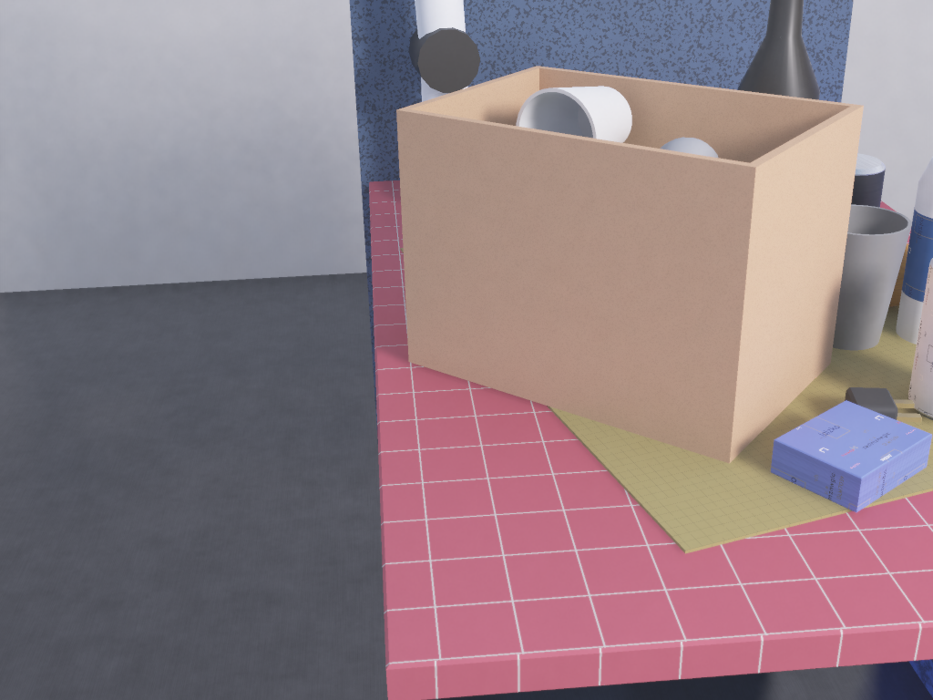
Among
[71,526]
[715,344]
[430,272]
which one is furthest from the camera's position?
[71,526]

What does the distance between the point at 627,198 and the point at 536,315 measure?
0.432 feet

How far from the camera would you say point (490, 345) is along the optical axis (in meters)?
0.916

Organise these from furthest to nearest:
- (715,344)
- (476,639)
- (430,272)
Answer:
(430,272) > (715,344) > (476,639)

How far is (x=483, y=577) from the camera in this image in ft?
2.311

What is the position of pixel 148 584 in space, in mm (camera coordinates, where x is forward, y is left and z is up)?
(2018, 568, -420)

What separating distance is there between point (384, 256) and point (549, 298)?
39.8 centimetres

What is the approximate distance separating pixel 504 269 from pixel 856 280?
12.04 inches

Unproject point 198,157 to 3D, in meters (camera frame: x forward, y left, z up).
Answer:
(3.190, 0.759, 0.545)

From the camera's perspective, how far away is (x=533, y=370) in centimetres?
89.8

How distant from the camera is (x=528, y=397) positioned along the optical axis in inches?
35.89

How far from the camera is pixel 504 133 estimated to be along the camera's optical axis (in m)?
0.832

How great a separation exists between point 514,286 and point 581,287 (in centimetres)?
6.2

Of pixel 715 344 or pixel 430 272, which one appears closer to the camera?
pixel 715 344

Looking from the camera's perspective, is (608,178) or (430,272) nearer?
(608,178)

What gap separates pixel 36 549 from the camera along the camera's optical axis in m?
2.125

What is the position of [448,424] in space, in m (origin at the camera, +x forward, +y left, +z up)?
(0.883, 0.014, -0.058)

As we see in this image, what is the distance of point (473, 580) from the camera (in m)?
0.702

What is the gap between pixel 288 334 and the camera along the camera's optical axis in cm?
299.1

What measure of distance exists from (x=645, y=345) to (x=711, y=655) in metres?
0.250

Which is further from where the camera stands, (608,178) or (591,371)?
(591,371)

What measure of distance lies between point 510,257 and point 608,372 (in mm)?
116

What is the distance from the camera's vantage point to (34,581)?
6.678 feet
